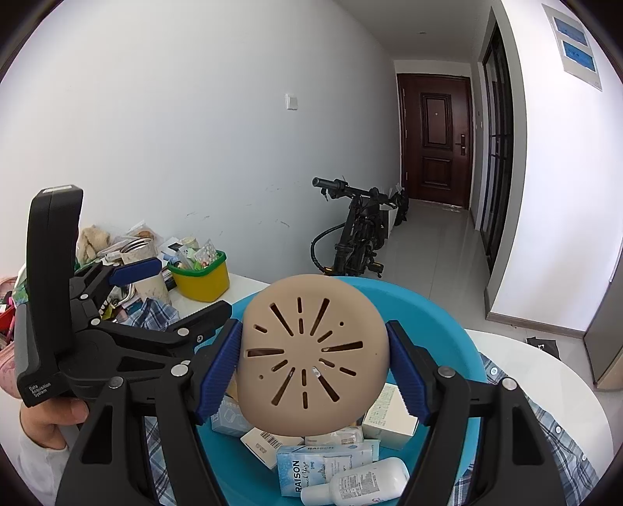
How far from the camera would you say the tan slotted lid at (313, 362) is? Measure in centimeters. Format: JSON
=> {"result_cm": 10}
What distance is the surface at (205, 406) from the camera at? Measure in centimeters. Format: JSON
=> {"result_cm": 6}
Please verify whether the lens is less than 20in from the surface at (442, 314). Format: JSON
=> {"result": true}
